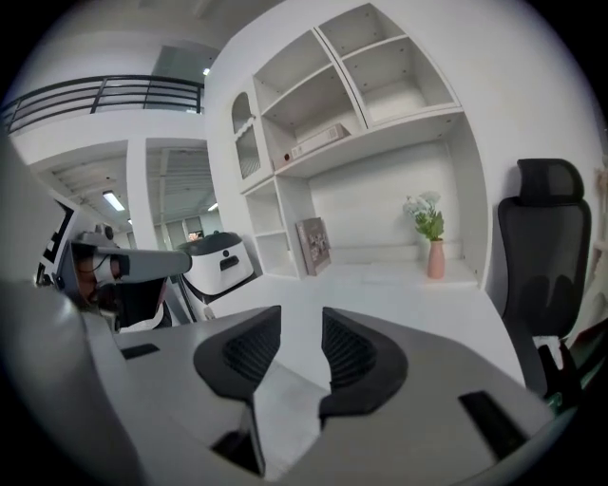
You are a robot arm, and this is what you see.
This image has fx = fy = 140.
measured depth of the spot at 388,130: 33.0 centimeters
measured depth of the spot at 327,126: 62.5 centimeters
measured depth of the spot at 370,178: 58.9 centimeters
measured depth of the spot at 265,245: 86.3 centimeters
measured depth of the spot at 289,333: 35.3 centimeters
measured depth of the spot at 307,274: 71.6 centimeters
